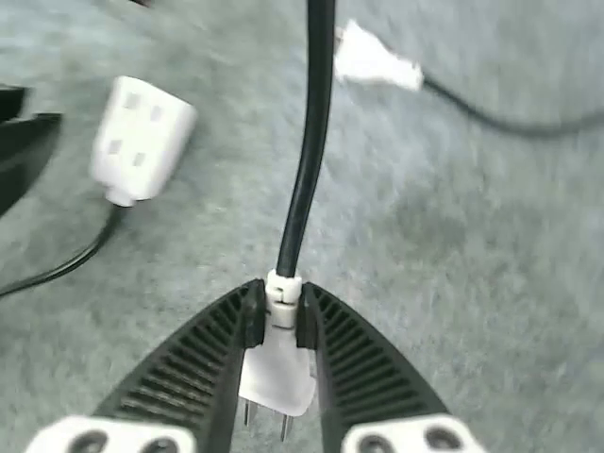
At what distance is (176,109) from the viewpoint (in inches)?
7.46

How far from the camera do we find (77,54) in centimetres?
20.9

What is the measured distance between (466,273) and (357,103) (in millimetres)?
104

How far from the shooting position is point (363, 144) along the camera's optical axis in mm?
216

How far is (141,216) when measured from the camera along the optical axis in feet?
0.702

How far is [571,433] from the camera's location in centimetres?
22.9

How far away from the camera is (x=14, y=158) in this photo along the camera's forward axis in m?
0.141

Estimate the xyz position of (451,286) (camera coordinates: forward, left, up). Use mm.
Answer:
(222, -73, -31)

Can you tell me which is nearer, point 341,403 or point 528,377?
point 341,403

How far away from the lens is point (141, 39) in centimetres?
20.9

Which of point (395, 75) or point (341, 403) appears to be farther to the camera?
point (395, 75)

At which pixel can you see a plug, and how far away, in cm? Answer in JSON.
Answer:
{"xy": [276, 373], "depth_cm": 13.3}

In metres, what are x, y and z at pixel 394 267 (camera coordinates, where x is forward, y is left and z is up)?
(0.220, -0.043, -0.021)

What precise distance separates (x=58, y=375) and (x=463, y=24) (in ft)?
0.883

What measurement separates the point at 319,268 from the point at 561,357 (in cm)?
13.7

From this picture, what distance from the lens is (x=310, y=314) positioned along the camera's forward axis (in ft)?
0.378

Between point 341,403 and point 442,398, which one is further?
point 442,398

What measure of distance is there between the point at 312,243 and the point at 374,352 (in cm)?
12.1
